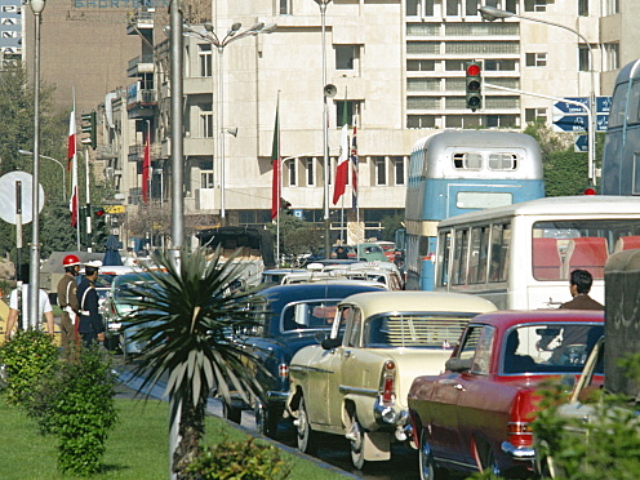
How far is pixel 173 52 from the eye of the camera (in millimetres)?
14026

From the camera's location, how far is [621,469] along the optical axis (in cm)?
468

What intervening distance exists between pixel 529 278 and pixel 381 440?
575cm

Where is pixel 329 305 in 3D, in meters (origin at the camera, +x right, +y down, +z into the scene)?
(0.13, 0.85, 24.05)

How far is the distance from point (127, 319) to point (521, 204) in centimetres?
1120

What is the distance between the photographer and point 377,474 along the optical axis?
1731 cm

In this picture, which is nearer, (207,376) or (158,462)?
(207,376)

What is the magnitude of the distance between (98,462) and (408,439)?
110 inches

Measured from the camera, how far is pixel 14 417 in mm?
22694

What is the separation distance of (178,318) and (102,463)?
4.88 m

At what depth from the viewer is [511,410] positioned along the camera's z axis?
523 inches

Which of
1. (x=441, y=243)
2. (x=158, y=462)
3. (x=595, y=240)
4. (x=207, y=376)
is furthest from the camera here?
(x=441, y=243)

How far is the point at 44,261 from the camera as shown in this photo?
78977 mm

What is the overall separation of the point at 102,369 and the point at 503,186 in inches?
901

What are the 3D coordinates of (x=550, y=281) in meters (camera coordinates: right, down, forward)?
(2.85, 0.52, 22.58)

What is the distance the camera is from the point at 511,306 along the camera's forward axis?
2245 cm

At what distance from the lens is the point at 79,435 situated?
15.5 metres

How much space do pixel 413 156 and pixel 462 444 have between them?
90.2 ft

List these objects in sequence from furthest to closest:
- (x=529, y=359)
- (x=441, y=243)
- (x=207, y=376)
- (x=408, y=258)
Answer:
(x=408, y=258) > (x=441, y=243) > (x=529, y=359) > (x=207, y=376)

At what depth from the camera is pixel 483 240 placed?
2447 cm

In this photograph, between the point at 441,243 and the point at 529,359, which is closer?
the point at 529,359

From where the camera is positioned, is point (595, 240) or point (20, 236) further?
point (20, 236)

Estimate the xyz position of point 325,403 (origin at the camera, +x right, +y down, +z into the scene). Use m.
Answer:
(0.06, 1.65, 18.52)
